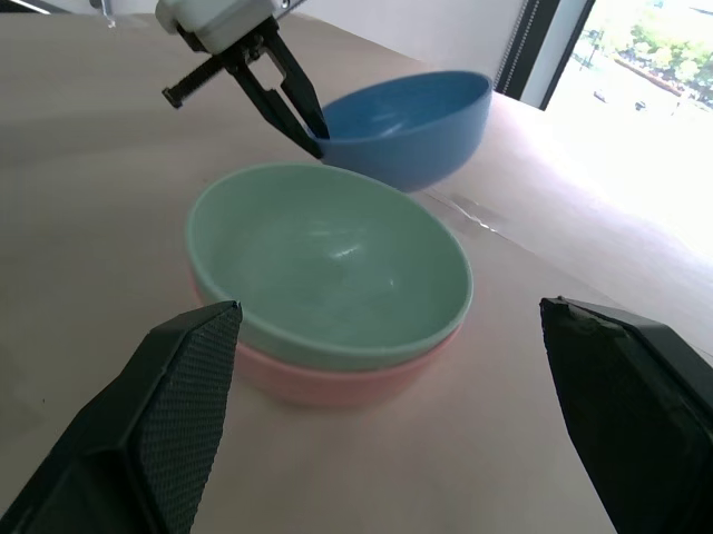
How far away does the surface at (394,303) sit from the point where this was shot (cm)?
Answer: That's 25.3 cm.
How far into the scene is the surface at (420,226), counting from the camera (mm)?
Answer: I'd estimate 254 mm.
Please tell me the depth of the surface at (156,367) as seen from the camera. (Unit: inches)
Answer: The depth is 2.7 in.
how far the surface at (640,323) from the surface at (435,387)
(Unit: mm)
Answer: It comes to 163 mm.
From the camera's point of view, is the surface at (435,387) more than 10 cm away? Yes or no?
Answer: yes
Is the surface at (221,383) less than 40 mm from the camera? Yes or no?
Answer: no
